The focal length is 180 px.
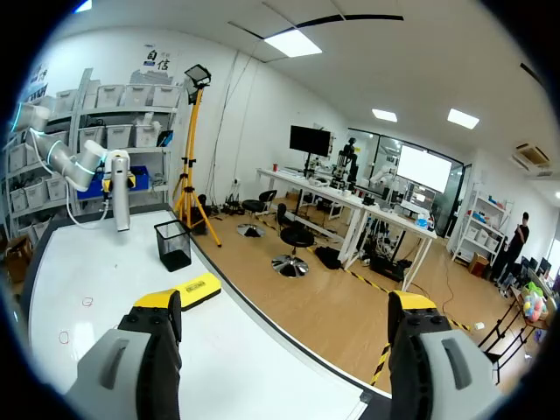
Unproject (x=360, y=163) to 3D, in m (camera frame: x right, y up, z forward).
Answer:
(2.292, 1.537, 5.073)

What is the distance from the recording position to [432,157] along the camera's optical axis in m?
1.395

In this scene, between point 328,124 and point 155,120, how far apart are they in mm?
4134

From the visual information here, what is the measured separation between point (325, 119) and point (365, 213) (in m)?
3.508

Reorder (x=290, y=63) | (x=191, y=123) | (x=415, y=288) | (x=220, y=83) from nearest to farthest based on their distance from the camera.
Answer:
(x=191, y=123) → (x=415, y=288) → (x=220, y=83) → (x=290, y=63)

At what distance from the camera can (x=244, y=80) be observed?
2.365 m

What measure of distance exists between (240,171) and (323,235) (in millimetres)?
1714

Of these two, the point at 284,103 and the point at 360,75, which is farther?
the point at 284,103

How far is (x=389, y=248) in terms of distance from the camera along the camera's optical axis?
7.831ft

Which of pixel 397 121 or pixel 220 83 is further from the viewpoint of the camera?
pixel 397 121

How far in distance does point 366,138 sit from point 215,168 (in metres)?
4.386

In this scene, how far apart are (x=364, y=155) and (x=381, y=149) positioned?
1.934 ft

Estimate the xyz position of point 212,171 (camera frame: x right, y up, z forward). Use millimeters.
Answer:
(-1105, 646, 2613)

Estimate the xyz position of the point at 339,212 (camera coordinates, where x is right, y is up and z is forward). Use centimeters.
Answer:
(115.3, 4.4, 373.8)

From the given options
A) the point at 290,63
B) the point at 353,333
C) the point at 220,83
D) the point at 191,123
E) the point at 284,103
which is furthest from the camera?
the point at 284,103

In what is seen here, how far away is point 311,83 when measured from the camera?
314.2cm

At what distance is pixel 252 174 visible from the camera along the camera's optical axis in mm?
3220

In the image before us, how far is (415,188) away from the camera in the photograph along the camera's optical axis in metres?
1.624

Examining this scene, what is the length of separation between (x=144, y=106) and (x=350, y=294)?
2.668m

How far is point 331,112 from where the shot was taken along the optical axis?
431.4 centimetres

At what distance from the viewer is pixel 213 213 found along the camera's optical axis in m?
2.603

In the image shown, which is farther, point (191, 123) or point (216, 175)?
point (216, 175)

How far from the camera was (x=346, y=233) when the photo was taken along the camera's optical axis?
2.933 meters
